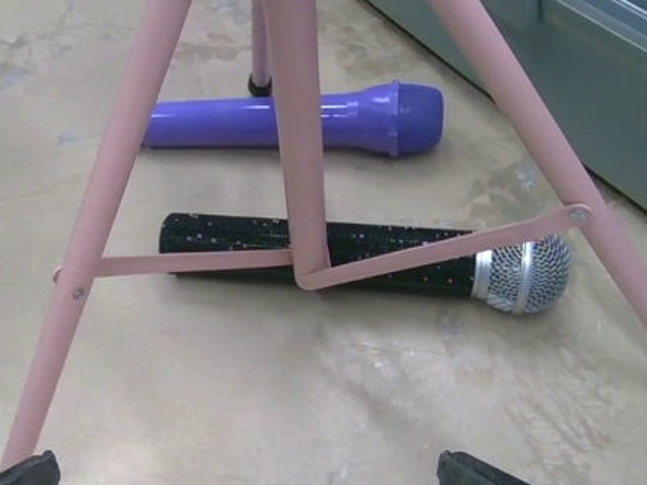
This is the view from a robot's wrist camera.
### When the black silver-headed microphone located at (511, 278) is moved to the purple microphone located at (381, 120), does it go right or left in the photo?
Left

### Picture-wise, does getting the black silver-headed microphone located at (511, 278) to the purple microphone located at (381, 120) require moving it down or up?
Up

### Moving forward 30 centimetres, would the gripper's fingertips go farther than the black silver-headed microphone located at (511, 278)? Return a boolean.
True

